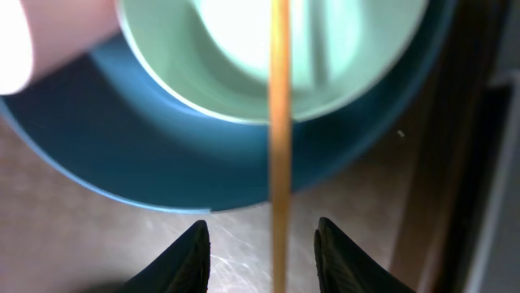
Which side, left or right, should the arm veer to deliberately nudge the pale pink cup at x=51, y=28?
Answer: Left.
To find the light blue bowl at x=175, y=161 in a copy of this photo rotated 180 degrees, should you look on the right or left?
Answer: Right.
